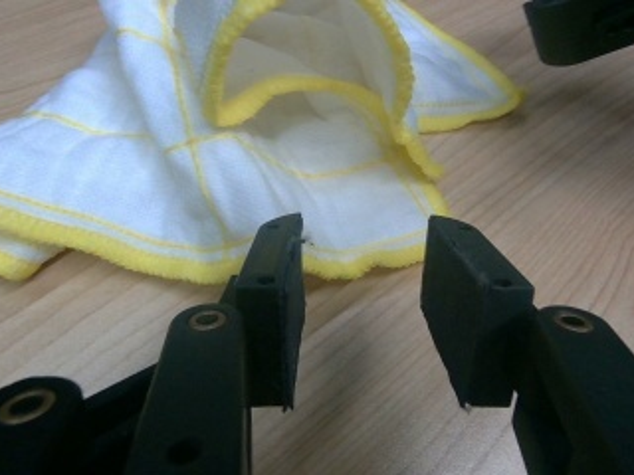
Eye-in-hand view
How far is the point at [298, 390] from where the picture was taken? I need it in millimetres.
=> 117 millimetres
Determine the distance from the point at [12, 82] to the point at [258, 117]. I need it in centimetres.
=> 10.8 centimetres
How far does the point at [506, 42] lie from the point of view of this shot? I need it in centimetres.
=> 21.9 centimetres
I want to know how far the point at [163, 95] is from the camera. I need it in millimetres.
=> 136 millimetres
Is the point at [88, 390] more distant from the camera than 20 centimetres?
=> nope
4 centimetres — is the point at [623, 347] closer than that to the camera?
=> nope
